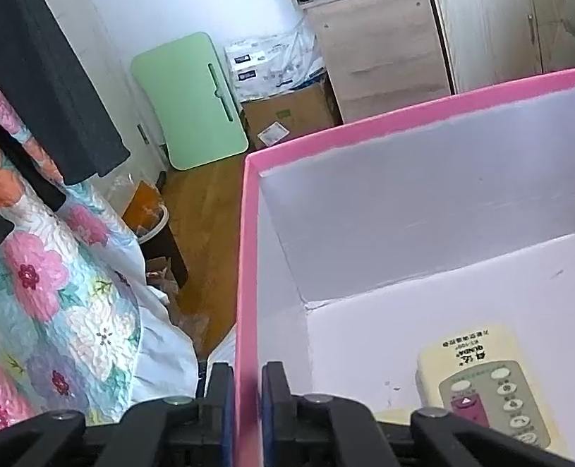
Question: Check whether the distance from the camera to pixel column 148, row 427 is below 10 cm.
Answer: Yep

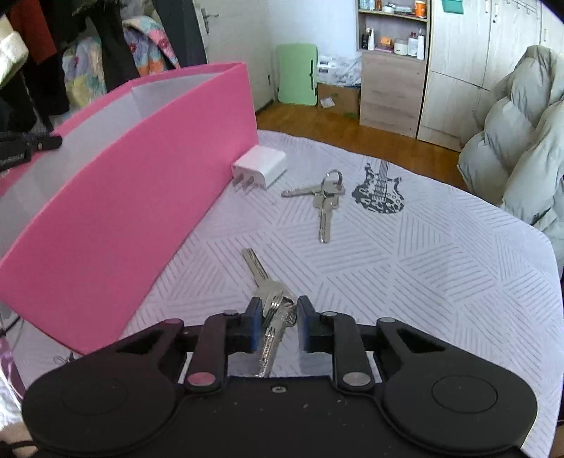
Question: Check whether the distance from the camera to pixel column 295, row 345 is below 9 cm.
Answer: Nope

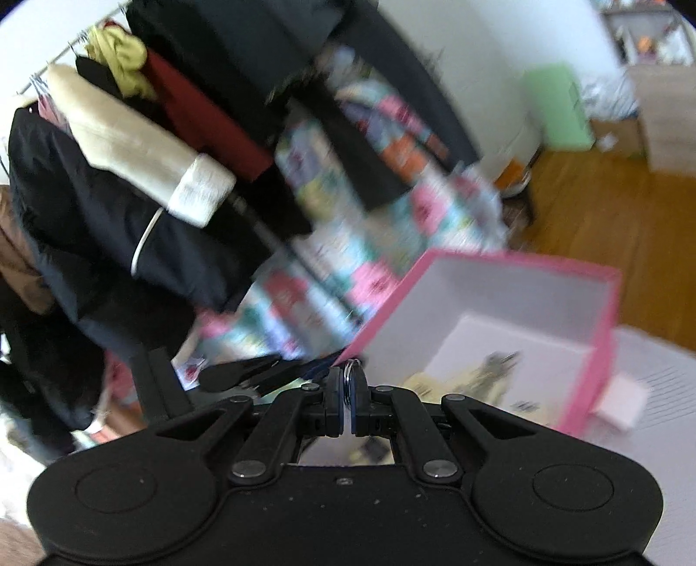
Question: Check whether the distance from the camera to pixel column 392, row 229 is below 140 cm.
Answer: Yep

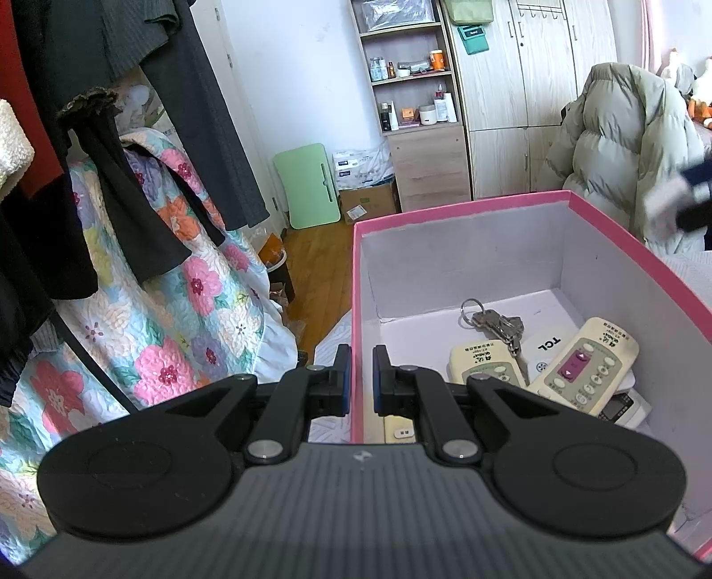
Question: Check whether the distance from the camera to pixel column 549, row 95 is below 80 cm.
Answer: Nope

